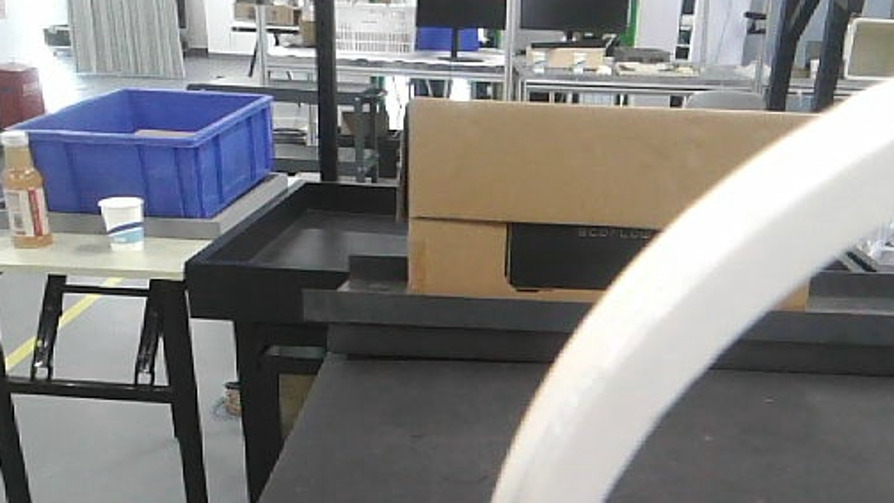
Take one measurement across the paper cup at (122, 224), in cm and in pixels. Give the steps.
True size ~ 8.3 cm
Endpoints: (120, 198), (124, 250)
Size in the image = sqrt((124 - 120)**2 + (250 - 198)**2) = 52 px
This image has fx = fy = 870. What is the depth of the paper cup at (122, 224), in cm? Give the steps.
Distance from the camera = focal length * true size / size in the image = 870 * 8.3 / 52 = 138.9 cm
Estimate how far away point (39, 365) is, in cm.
150.3
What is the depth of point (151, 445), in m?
2.210
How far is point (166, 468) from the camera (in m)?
2.110
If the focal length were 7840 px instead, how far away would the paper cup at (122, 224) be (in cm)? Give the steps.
Distance from the camera = focal length * true size / size in the image = 7840 * 8.3 / 52 = 1251.4 cm
